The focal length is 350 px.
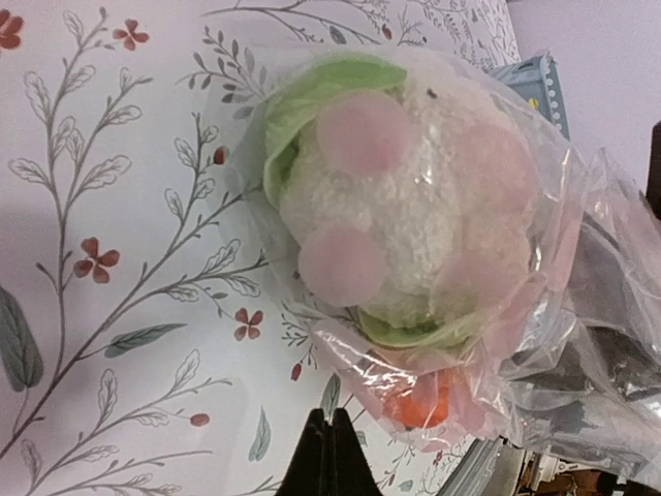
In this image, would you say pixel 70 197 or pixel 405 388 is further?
pixel 405 388

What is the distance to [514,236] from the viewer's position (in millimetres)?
94

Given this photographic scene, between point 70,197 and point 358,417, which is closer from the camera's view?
point 70,197

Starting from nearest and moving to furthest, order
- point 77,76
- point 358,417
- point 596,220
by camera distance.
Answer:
point 77,76
point 596,220
point 358,417

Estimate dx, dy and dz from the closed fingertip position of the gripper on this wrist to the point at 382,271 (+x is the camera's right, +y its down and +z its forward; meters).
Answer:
(0.015, -0.045, 0.006)

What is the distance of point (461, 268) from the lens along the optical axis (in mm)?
97

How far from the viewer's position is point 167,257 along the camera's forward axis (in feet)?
0.354

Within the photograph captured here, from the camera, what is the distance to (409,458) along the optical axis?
0.235m

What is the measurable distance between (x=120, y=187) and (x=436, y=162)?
95 mm

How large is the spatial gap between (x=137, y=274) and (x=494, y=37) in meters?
0.517

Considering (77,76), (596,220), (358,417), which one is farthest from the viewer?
(358,417)

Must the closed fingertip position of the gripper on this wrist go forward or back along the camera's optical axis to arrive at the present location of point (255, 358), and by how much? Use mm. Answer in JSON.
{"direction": "forward", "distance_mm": 41}

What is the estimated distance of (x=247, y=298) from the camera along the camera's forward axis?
0.432 feet

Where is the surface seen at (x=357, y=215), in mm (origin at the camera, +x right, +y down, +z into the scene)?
(8, -8, 97)

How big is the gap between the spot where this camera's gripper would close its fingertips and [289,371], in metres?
0.057

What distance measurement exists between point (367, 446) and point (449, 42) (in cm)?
33.4

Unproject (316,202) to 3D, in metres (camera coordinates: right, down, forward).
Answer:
(-0.003, -0.012, 0.100)

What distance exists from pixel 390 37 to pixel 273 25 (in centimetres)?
10.1

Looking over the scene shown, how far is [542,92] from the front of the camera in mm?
205

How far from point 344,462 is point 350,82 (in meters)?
0.100

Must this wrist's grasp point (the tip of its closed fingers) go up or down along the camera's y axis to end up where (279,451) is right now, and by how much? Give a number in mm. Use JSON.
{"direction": "down", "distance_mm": 43}

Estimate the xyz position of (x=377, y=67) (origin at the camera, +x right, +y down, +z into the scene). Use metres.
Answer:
(0.015, -0.053, 0.097)

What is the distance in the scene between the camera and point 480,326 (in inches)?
3.98

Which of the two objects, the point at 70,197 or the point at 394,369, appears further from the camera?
the point at 394,369

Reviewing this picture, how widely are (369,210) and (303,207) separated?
0.064 feet

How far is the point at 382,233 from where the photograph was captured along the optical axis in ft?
0.316

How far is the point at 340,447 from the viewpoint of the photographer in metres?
0.072
